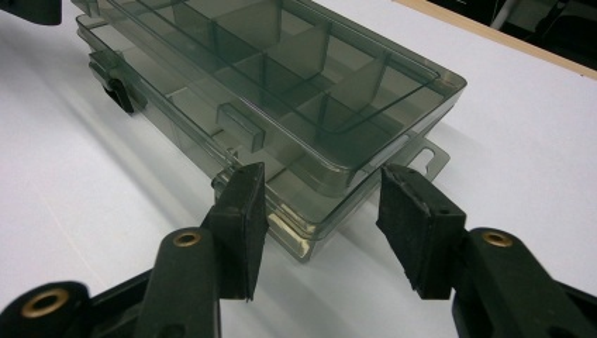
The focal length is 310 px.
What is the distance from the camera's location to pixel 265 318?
0.128m

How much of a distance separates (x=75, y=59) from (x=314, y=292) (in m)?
0.235

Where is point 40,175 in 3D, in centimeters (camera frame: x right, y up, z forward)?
(-13.6, -0.4, 16.0)

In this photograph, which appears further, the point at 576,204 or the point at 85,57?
the point at 85,57

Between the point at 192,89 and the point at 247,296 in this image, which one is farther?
the point at 192,89

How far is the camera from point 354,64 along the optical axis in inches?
8.52

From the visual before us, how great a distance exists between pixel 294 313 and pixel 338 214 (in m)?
0.048

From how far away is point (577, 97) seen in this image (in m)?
0.257

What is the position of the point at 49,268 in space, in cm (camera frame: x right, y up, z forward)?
(-10.7, -4.3, 13.1)

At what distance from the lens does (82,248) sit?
5.44 inches

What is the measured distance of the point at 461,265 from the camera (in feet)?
0.228

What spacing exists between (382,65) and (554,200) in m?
0.133

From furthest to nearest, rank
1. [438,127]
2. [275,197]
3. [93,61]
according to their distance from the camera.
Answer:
[438,127], [93,61], [275,197]

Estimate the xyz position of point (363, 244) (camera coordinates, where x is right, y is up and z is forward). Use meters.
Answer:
(0.033, -0.038, 0.154)

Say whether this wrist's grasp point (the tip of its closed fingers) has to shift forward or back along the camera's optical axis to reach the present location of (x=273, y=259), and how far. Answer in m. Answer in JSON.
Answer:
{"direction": "forward", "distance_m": 0.032}

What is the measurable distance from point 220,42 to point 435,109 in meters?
0.138

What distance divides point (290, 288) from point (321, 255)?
2.2 cm

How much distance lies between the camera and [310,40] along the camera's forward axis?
20.6 cm

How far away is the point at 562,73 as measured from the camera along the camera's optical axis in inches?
10.93

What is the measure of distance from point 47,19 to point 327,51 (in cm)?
17.5

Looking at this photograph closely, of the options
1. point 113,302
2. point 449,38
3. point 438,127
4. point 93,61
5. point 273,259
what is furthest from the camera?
point 449,38

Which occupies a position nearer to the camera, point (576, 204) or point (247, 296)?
point (247, 296)

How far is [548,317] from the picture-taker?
48 mm

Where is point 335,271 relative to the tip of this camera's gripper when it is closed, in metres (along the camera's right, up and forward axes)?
(0.009, -0.042, 0.032)

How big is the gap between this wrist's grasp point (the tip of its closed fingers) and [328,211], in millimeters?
11

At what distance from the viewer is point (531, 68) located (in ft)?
0.921

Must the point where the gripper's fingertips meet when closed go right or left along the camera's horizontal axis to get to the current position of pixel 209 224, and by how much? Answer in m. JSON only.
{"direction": "left", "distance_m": 0.030}
